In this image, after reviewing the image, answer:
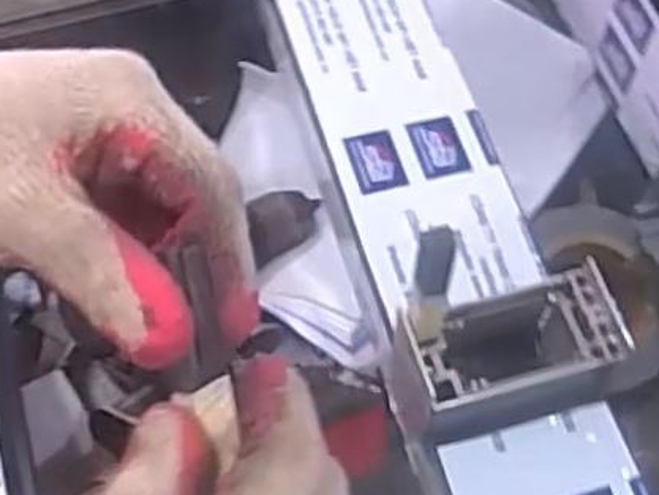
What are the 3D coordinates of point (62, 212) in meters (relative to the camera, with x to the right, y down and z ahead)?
(-0.081, -0.011, 0.316)

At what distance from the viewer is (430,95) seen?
0.656 m

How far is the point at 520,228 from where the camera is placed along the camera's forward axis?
610mm

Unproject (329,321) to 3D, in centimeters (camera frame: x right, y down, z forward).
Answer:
(0.0, 4.7, 66.2)

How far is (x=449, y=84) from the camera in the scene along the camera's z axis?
0.659 m

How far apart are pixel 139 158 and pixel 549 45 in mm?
478

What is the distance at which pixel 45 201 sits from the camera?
0.314 meters

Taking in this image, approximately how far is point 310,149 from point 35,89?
46.1cm

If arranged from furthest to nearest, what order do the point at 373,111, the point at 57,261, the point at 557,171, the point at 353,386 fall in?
the point at 557,171, the point at 373,111, the point at 353,386, the point at 57,261

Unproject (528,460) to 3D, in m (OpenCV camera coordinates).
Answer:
(0.103, 0.110, 0.537)

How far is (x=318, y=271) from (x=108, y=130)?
0.385 m

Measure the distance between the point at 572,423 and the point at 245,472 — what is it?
0.942ft

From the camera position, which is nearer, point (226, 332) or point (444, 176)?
point (226, 332)

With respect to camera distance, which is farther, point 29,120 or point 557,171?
point 557,171

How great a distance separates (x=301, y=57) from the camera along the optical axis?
669 mm

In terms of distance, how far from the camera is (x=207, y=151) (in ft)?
1.111

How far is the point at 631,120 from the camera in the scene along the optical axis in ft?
2.329

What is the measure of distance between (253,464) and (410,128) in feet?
1.213

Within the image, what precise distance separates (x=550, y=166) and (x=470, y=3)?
132 millimetres

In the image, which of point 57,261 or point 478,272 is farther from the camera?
point 478,272

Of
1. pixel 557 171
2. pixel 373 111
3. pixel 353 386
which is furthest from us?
pixel 557 171

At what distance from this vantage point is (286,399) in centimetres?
32.8

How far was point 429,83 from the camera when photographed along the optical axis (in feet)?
2.174
